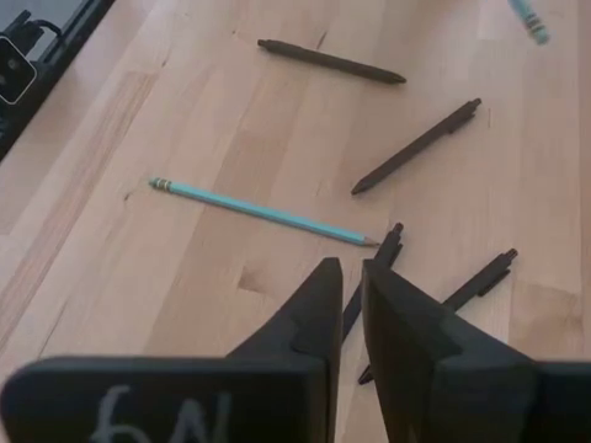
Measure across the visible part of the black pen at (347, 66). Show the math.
True span: about 14.6 cm
Endpoints: (257, 42), (405, 82)
Apparent span = sqrt((405 - 257)^2 + (82 - 42)^2) = 153 px
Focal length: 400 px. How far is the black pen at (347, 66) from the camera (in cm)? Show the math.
Distance from the camera = focal length * true span / apparent span = 400 * 14.6 / 153 = 38.2 cm
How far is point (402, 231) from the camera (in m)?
0.30
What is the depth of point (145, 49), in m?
0.39
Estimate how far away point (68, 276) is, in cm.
28.8
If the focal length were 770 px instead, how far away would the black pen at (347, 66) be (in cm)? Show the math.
Distance from the camera = focal length * true span / apparent span = 770 * 14.6 / 153 = 73.5 cm
